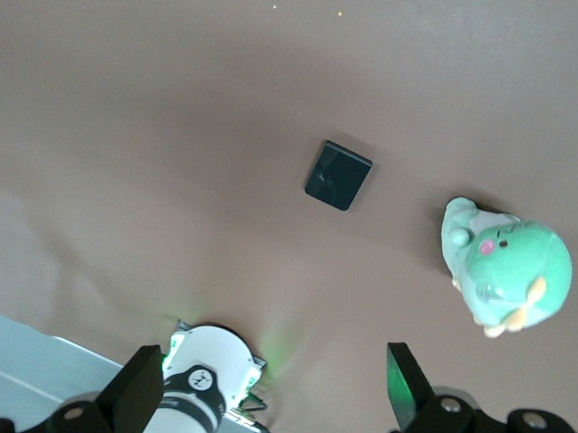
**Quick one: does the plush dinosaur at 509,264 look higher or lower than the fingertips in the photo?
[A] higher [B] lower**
A

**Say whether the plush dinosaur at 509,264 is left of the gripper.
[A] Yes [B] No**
B

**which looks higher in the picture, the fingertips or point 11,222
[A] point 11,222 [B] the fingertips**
A

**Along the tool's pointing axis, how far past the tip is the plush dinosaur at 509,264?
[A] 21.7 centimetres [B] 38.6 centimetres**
A

